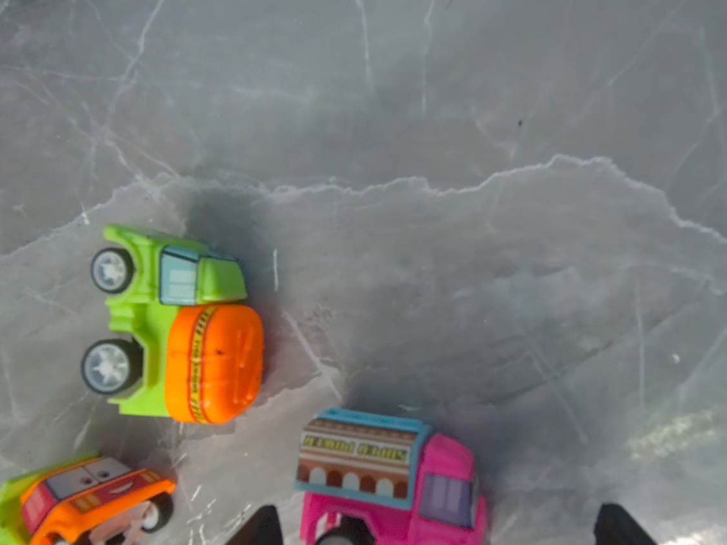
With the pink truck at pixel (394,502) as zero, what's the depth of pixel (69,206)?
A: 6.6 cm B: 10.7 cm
A
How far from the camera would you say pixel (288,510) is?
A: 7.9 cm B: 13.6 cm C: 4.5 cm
B
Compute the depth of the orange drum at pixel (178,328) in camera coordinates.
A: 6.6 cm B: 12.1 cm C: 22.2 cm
B
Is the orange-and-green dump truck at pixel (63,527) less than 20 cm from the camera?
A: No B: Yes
B
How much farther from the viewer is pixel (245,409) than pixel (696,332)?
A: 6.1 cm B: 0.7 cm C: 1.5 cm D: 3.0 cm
D
